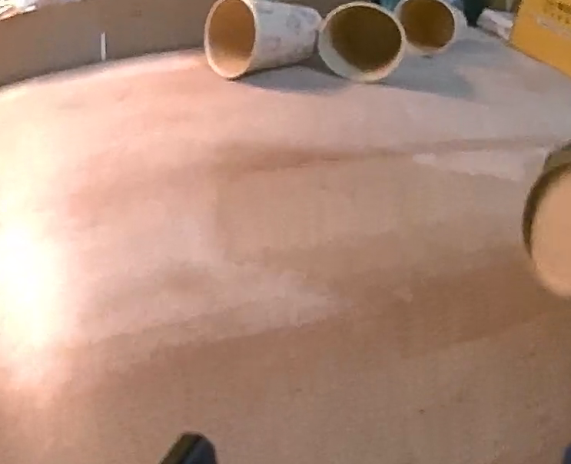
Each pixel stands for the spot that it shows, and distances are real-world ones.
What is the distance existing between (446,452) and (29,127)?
33.7 centimetres

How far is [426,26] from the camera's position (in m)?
0.474

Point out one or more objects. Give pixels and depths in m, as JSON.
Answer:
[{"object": "round wooden table", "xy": [158, 296], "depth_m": 0.195}, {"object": "cardboard box", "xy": [81, 34], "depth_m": 0.379}]

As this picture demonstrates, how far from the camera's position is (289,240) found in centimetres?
22.6

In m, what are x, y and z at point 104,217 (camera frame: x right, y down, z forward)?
(-0.094, -0.010, 0.233)

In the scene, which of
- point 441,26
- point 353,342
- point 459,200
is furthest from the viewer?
point 441,26

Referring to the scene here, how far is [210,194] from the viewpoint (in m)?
0.251

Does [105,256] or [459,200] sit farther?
[459,200]

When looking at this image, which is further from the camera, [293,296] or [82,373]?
[293,296]

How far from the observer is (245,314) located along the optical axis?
190mm

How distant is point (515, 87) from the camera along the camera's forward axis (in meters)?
0.444

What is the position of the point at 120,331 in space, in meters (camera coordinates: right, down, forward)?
(-0.068, 0.037, 0.180)

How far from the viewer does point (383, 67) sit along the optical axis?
1.289ft

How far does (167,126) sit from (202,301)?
6.20 inches

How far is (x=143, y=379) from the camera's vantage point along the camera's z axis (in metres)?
0.164

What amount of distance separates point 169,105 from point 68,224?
0.137 meters

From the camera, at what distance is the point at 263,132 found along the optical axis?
307 mm

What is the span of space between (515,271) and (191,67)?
0.311 metres
